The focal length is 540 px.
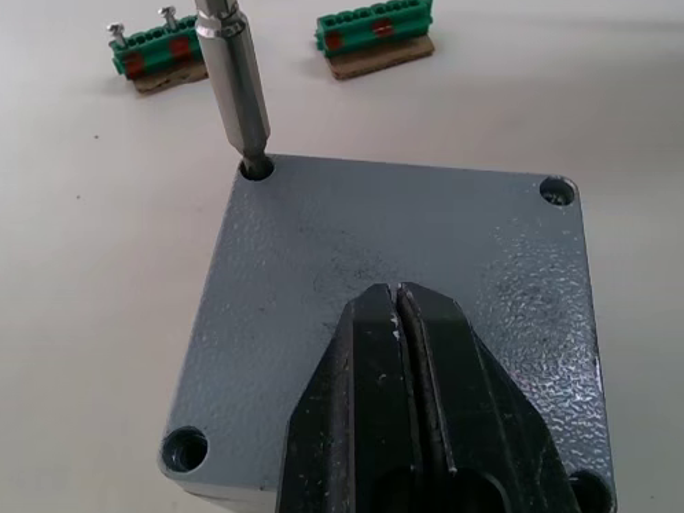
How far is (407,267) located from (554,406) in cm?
3.5

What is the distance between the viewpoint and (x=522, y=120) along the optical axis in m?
0.188

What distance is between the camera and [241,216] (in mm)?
110

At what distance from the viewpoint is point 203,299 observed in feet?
0.332

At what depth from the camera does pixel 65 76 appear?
207 mm

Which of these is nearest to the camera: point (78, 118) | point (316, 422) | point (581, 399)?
point (316, 422)

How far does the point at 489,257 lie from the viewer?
0.105 metres

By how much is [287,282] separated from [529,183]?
56mm

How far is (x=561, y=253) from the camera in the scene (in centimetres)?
10.7

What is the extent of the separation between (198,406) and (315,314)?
0.026m

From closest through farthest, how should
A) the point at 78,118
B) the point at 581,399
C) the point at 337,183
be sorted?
the point at 581,399, the point at 337,183, the point at 78,118

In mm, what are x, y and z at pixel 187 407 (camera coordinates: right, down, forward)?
(-26, 25, 91)

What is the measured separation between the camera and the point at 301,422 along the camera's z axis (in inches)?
2.76

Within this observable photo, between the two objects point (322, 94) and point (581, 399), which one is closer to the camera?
point (581, 399)

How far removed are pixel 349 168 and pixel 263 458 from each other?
6.1 centimetres

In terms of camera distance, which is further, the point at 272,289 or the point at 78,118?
the point at 78,118

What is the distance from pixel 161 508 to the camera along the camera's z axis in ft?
0.400

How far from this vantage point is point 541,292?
10.2 centimetres

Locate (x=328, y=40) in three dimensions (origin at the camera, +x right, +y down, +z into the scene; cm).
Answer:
(-0.5, -7.8, 19.6)

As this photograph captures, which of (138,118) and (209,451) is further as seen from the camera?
(138,118)

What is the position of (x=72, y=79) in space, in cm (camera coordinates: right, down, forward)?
(-10.4, -6.8, 20.6)

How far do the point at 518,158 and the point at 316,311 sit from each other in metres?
0.109

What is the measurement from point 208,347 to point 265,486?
0.027m
